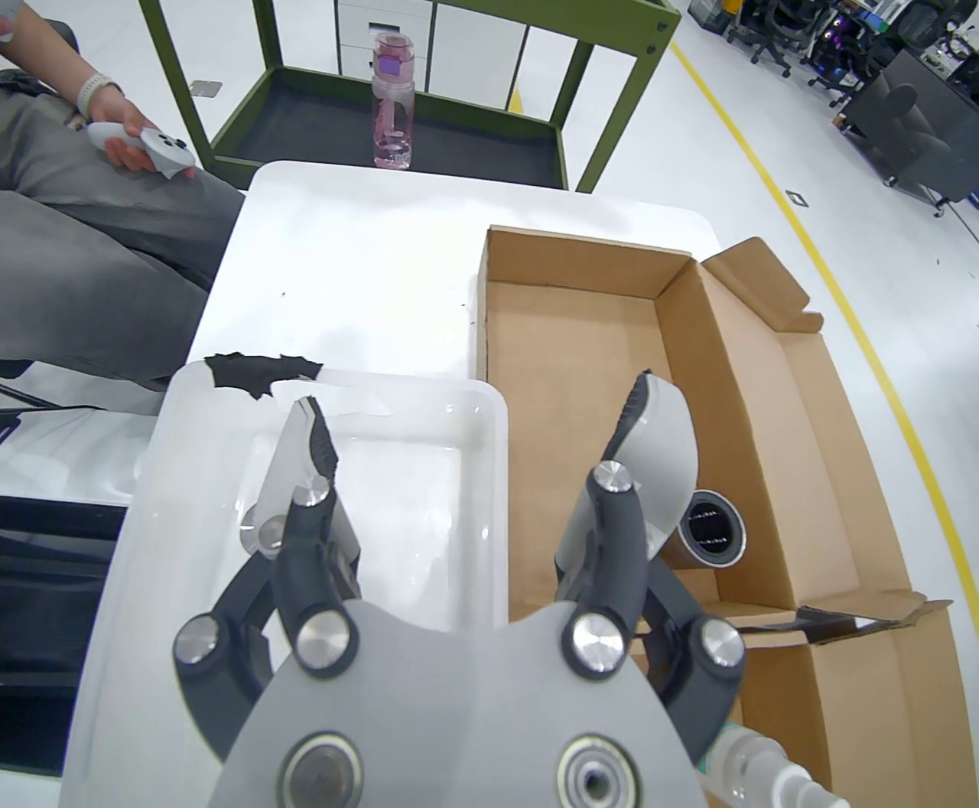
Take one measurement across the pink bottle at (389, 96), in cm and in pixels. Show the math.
Real span ~ 7.3 cm
Opposite edges: (372, 97), (415, 96)
Span in pixels = sqrt((415 - 372)**2 + (97 - 96)**2) = 43 px
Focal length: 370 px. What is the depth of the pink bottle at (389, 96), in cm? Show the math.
Depth = focal length * real span / span in pixels = 370 * 7.3 / 43 = 62.8 cm
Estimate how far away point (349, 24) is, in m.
1.330
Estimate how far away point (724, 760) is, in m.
0.171
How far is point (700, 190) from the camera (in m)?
1.671
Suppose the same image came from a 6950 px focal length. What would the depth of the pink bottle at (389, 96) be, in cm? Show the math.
Depth = focal length * real span / span in pixels = 6950 * 7.3 / 43 = 1179.9 cm
